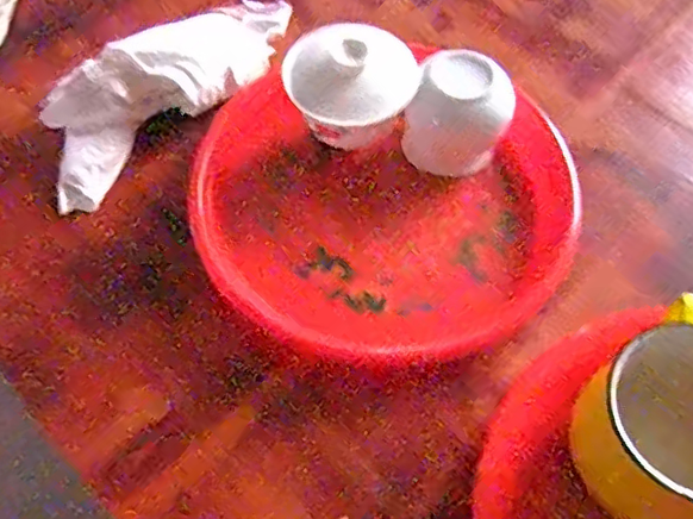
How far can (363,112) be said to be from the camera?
433 millimetres

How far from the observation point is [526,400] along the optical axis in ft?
1.272

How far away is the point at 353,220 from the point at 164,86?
17.7 centimetres

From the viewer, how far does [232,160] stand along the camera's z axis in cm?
46.7

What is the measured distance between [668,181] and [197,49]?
357 millimetres

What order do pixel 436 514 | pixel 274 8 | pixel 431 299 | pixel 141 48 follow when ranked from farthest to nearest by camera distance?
pixel 274 8, pixel 141 48, pixel 431 299, pixel 436 514

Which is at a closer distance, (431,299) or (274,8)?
(431,299)

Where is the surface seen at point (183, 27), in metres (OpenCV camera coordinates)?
(-0.122, -0.173, 0.505)

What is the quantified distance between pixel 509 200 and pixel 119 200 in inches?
10.76

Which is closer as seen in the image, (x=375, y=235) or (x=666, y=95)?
(x=375, y=235)

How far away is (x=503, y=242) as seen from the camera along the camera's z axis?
445 mm

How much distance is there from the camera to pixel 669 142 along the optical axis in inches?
19.54

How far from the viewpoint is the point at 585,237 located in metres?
0.442

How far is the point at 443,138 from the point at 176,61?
0.661 ft

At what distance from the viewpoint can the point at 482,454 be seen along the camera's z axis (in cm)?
37.9

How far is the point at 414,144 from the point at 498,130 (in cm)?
5.9

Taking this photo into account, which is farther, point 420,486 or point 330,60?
point 330,60

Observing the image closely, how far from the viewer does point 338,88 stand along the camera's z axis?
0.432 m

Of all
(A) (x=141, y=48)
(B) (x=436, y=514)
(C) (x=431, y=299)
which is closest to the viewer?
(B) (x=436, y=514)

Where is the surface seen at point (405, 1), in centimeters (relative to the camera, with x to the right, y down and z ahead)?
(5.0, -22.1, 57.7)

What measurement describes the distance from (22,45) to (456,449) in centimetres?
45.8

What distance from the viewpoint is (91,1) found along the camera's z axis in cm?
55.7

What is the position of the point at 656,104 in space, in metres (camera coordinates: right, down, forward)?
(0.234, -0.117, 0.509)
